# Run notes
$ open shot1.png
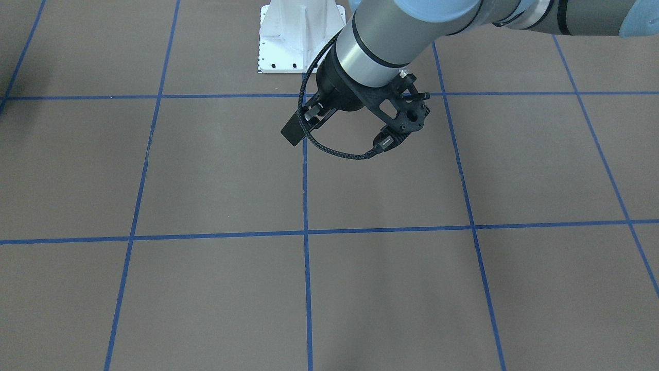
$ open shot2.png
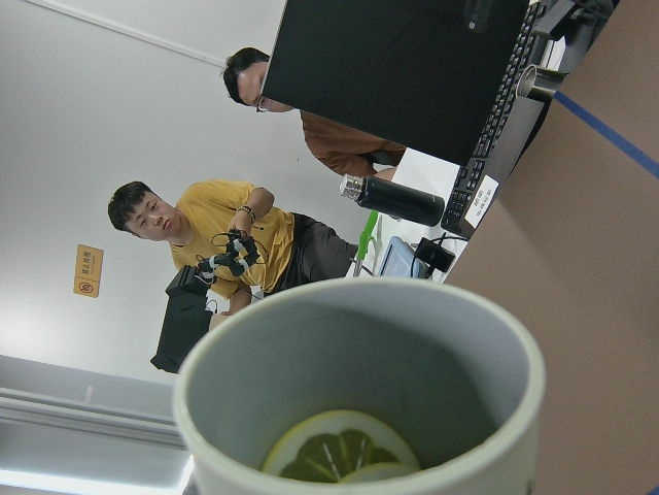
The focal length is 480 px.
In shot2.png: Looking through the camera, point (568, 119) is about 55.5 centimeters away.
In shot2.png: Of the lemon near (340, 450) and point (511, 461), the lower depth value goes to point (511, 461).
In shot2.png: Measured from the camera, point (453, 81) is 65.7 centimeters away.
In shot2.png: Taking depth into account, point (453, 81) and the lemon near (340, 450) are 60.9 centimeters apart.
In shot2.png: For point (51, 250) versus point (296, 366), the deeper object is point (51, 250).
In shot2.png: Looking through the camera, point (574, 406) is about 44.7 centimeters away.
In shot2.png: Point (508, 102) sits 85.1 centimeters from the camera.
